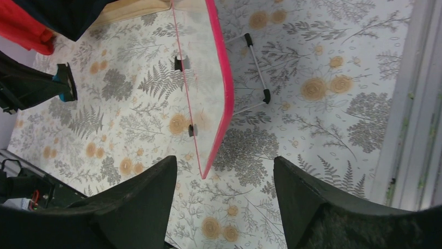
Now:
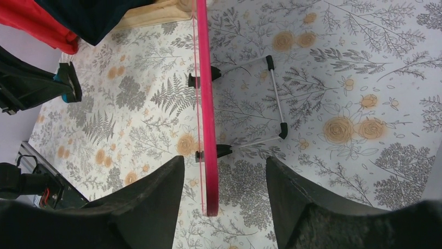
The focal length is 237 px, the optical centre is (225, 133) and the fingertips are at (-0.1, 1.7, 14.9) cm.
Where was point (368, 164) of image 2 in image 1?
[340, 114]
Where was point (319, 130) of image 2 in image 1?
[297, 92]
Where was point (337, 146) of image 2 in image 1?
[314, 103]
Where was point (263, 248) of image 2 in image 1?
[259, 202]
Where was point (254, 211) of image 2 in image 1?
[248, 171]
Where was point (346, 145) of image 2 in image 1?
[321, 101]
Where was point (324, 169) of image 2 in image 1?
[305, 124]
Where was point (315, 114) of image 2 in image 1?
[293, 78]
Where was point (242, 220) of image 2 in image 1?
[238, 181]
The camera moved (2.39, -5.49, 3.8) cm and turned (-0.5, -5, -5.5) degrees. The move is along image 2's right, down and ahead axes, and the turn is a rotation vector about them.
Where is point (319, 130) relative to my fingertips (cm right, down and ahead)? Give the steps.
Same point in image 1: (297, 92)
Lens distortion: small
Corrected for the turn = (297, 92) rotated by (0.5, 5, 5.5) degrees = (324, 97)
Parallax in y = 97 - 130 = -33 px
Pixels from centre = 97 - 133 = -36 px
Depth = (focal length · move down - pixels from centre · move ahead) / parallax = (237 · (-5.49) - (-36) · 3.8) / (-33) = (-1301.13 - (-136.8)) / (-33) = -1164.33 / (-33) = 35.3 cm
Right of the camera = (x - centre x) · depth / focal length = (319 - 225) · 35.3 / 237 = 14.0 cm
Down from the camera = (y - centre y) · depth / focal length = (130 - 133) · 35.3 / 237 = -0.4 cm
Offset = (right, down, depth) - fingertips = (14.0, -0.4, 35.3) - (-0.1, 1.7, 14.9) = (14.1, -2.1, 20.4) cm
If I closed now, would that point be between the fingertips? no
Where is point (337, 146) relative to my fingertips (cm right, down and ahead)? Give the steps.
Same point in image 1: (314, 103)
Lens distortion: small
Corrected for the turn = (314, 103) rotated by (0.5, 5, 5.5) degrees = (341, 110)
Parallax in y = 110 - 146 = -36 px
Pixels from centre = 110 - 133 = -23 px
Depth = (focal length · move down - pixels from centre · move ahead) / parallax = (237 · (-5.49) - (-23) · 3.8) / (-36) = (-1301.13 - (-87.4)) / (-36) = -1213.73 / (-36) = 33.7 cm
Right of the camera = (x - centre x) · depth / focal length = (337 - 225) · 33.7 / 237 = 15.9 cm
Down from the camera = (y - centre y) · depth / focal length = (146 - 133) · 33.7 / 237 = 1.8 cm
Offset = (right, down, depth) - fingertips = (15.9, 1.8, 33.7) - (-0.1, 1.7, 14.9) = (16.0, 0.1, 18.8) cm
If I closed now, would that point be between the fingertips? no
